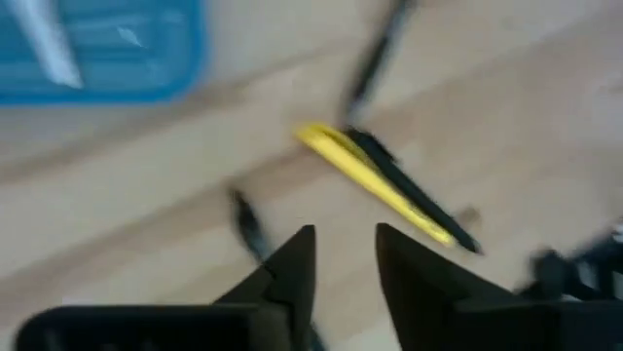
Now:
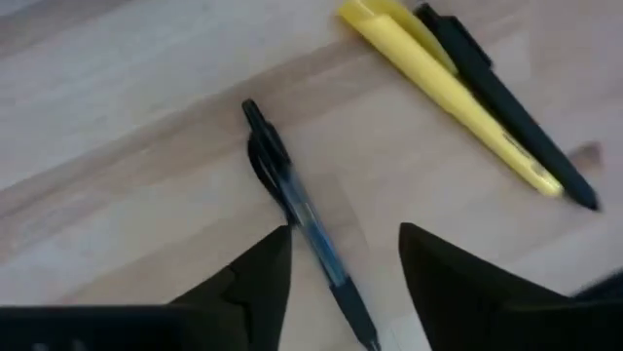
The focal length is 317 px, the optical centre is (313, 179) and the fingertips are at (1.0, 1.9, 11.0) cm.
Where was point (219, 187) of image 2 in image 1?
[209, 247]
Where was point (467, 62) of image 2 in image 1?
[380, 161]
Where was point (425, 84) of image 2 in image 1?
[353, 175]
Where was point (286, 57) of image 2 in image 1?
[258, 159]
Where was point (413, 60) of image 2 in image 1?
[344, 162]
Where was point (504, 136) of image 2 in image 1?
[409, 205]
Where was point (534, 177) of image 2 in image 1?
[432, 232]
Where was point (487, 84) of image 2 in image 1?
[394, 174]
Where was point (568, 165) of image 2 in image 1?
[453, 222]
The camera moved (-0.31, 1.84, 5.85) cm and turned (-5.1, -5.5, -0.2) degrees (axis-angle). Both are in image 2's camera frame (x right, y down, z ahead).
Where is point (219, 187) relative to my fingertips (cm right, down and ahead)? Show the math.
Match in image 1: (209, 247)
Lens distortion: small
Without the rotation = (209, 247) rotated by (5.1, 5.5, 0.2) degrees = (243, 216)
Shift in y = 216 - 187 = 29 px
Pixels from centre = 216 - 179 = 37 px
Depth = (focal length * move down - pixels from centre * move ahead) / shift = (317 * 1.84 - 37 * 5.85) / 29 = (583.28 - 216.45) / 29 = 366.83 / 29 = 12.6 cm
Right of the camera = (x - centre x) * depth / focal length = (219 - 313) * 12.6 / 317 = -3.7 cm
Down from the camera = (y - centre y) * depth / focal length = (187 - 179) * 12.6 / 317 = 0.3 cm
From the fingertips = (right, down, depth) - fingertips = (-3.7, 0.3, 12.6) - (1.0, 1.9, 11.0) = (-4.7, -1.6, 1.6) cm
Is that point where the fingertips would close? no
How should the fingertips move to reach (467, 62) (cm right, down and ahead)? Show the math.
Match in image 1: (380, 161)
Lens distortion: small
Without the rotation = (380, 161) rotated by (5.1, 5.5, 0.2) degrees = (413, 132)
Shift in y = 132 - 62 = 70 px
Pixels from centre = 132 - 179 = -47 px
Depth = (focal length * move down - pixels from centre * move ahead) / shift = (317 * 1.84 - (-47) * 5.85) / 70 = (583.28 - (-274.95)) / 70 = 858.23 / 70 = 12.3 cm
Right of the camera = (x - centre x) * depth / focal length = (467 - 313) * 12.3 / 317 = 6.0 cm
Down from the camera = (y - centre y) * depth / focal length = (62 - 179) * 12.3 / 317 = -4.5 cm
From the fingertips = (right, down, depth) - fingertips = (6.0, -4.5, 12.3) - (1.0, 1.9, 11.0) = (5.0, -6.4, 1.3) cm
Is that point where the fingertips would close? no
